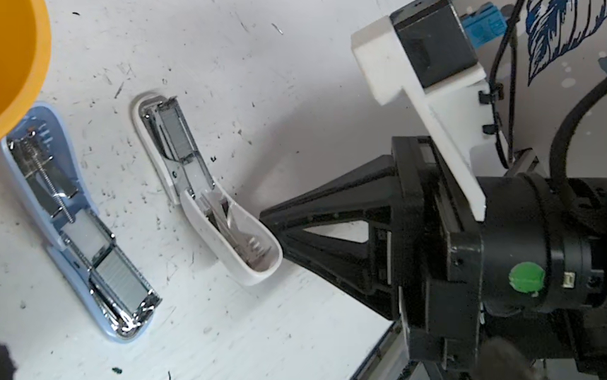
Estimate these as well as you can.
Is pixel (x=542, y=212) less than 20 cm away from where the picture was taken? no
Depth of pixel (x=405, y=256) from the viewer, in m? 0.241 m
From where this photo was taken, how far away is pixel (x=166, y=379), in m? 0.241 m
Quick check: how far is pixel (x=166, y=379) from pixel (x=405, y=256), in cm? 12.6 cm
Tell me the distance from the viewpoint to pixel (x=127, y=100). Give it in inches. 9.9 in
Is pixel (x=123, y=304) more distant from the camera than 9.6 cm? yes
